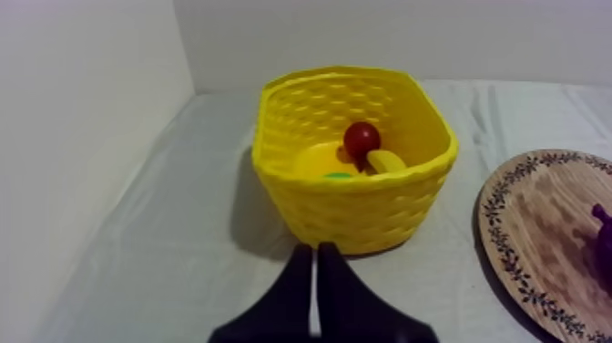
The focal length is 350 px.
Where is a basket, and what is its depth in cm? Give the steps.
Location: (362, 213)
Endpoints: (253, 143), (445, 175)
Size in pixels = sqrt((445 - 253)^2 + (175 - 143)^2) = 195 px
Actual size: about 18.5 cm
Distance from the camera = focal length * actual size / size in pixels = 350 * 18.5 / 195 = 33.2 cm
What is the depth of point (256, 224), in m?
0.409
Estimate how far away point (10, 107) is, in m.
0.275
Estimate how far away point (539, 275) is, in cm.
28.5
